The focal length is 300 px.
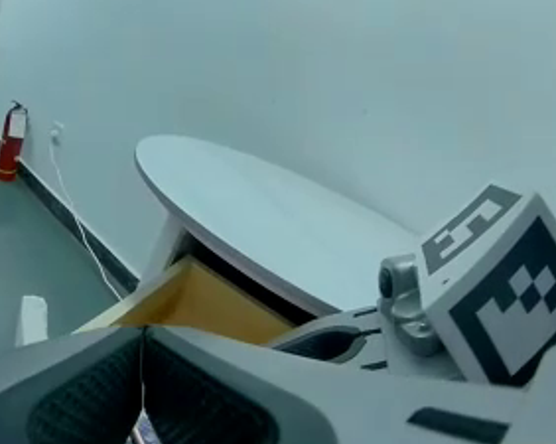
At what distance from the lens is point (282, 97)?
0.86 meters

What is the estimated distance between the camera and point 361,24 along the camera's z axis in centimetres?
76.8

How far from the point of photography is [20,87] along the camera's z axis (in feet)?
4.05

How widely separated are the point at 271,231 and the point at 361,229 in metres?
0.28

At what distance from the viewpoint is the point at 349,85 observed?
81.2 centimetres

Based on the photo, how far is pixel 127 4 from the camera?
3.087 feet

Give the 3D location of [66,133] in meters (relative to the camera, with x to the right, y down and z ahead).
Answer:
(-1.000, -0.430, 1.154)

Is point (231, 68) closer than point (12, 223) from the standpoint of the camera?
Yes

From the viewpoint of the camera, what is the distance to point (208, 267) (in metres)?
0.45

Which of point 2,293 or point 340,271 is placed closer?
point 340,271

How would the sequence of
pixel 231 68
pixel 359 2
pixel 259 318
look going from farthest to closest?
pixel 231 68
pixel 359 2
pixel 259 318

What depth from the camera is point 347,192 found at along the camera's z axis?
863 mm

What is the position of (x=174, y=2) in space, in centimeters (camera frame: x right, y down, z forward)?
(-31.2, -80.6, 88.8)

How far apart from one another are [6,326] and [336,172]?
1127 mm

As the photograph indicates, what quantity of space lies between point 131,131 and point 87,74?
41.6 centimetres

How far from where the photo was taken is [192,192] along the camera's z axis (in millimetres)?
317

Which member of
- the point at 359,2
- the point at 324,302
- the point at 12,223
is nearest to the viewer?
the point at 324,302

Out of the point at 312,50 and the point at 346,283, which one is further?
the point at 312,50

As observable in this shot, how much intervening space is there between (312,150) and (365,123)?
0.16 meters

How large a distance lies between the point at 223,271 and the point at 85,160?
1083 mm

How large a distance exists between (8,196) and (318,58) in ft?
5.34

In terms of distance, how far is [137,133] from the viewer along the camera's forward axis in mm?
1028

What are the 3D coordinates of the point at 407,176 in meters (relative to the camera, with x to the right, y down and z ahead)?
(0.336, -0.107, 0.818)
